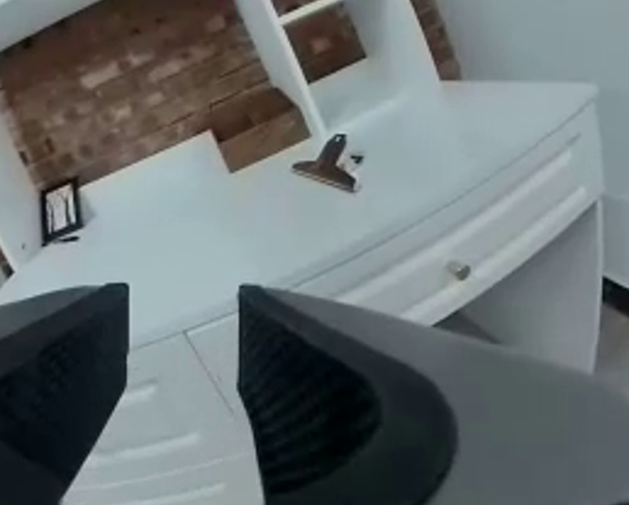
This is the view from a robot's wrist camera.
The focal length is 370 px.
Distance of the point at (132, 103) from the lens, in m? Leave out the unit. 0.835
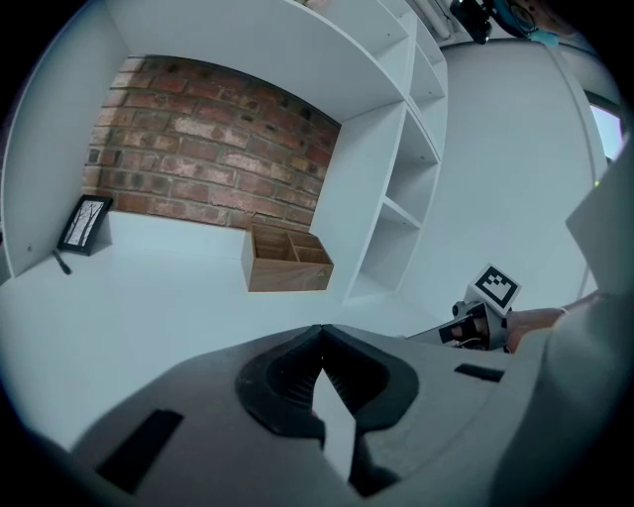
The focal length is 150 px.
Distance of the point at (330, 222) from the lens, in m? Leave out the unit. 0.401
